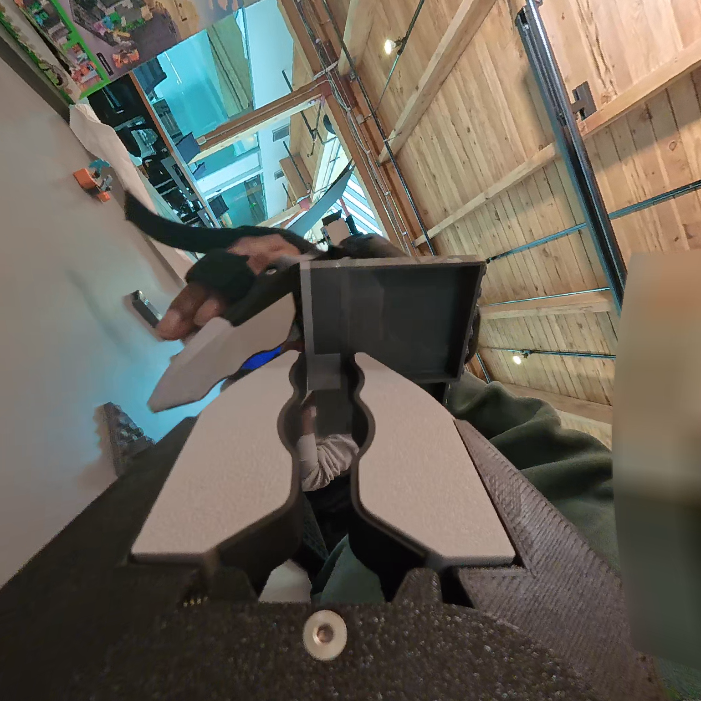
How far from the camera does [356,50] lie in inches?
196.35

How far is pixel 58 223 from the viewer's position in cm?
25.2

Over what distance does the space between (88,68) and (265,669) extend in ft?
2.157

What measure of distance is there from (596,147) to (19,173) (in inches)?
138.93

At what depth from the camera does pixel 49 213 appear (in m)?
0.246

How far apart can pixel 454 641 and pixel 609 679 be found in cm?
2.1

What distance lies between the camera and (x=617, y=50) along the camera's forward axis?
251.8 cm

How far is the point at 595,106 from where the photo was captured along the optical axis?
8.603 feet

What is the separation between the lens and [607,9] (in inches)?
97.61

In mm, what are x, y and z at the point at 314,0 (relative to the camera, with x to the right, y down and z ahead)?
(-513, -4505, 5237)

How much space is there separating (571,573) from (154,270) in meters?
0.499

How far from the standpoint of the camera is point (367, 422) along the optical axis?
94 mm

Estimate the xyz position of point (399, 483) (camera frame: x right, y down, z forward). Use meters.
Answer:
(0.010, 0.028, 0.075)

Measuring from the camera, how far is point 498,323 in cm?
501.7

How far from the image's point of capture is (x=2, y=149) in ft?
0.769

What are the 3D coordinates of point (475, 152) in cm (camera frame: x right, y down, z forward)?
(125.9, -198.1, 405.8)

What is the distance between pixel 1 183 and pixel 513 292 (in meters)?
4.809
